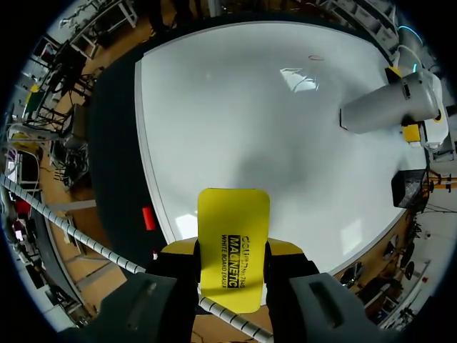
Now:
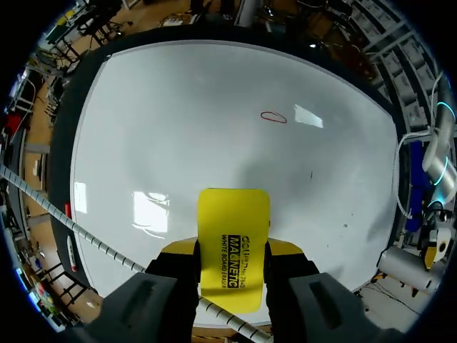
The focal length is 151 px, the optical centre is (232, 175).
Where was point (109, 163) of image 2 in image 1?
[211, 119]
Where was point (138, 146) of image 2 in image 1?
[240, 93]
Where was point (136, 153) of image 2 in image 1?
[241, 99]
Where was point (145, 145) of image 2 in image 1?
[247, 90]
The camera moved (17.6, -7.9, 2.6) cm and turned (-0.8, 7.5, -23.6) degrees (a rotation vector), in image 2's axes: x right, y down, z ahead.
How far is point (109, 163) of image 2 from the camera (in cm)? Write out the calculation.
Match in image 1: (211, 119)
Lens distortion: too large to triangulate
Depth ≈ 18.3 cm
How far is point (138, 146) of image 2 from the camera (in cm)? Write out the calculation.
Match in image 1: (240, 93)
Lens distortion: too large to triangulate
Depth ≈ 18.9 cm
